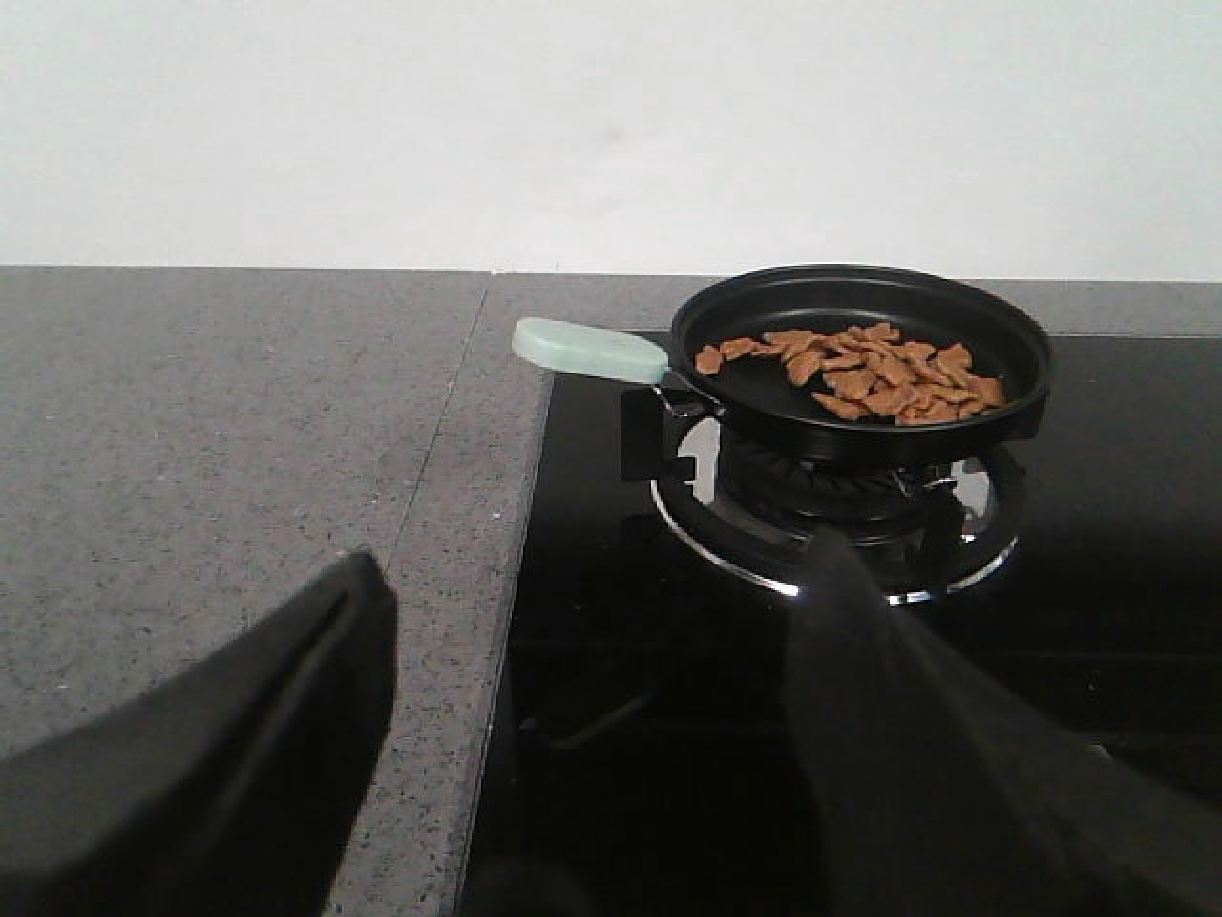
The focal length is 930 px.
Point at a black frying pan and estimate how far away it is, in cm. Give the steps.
Position in the image: (1020, 363)
Opposite edges: (548, 368), (1051, 368)
Size in pixels = 1051 - 548 = 503 px
Actual size: about 20.8 cm
Depth = focal length * actual size / size in pixels = 930 * 20.8 / 503 = 38.5 cm
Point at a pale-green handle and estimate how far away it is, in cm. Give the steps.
Position in the image: (554, 344)
Opposite edges: (512, 337), (666, 366)
Size in pixels = sqrt((666 - 512)^2 + (366 - 337)^2) = 157 px
Actual size: about 6.2 cm
Depth = focal length * actual size / size in pixels = 930 * 6.2 / 157 = 36.7 cm
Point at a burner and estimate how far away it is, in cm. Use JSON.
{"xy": [930, 530], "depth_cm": 37.7}
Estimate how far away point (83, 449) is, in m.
0.501
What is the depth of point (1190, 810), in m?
0.070
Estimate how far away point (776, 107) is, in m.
0.636
